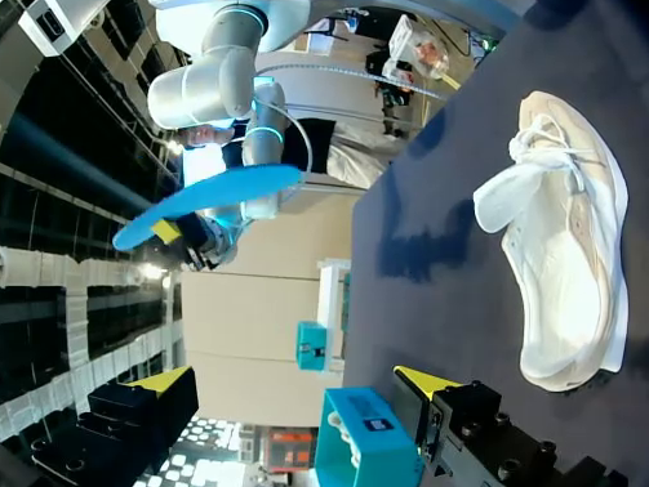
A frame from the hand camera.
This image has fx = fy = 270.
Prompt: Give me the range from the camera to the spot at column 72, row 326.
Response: 288.8 cm

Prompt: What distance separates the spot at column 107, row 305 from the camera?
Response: 390.5 cm

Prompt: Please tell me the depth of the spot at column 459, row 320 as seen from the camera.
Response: 39.5 cm

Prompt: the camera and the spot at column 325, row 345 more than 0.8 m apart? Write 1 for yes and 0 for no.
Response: 1

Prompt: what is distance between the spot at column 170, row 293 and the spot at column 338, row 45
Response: 623.3 cm

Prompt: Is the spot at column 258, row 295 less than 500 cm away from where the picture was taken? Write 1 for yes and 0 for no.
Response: 1

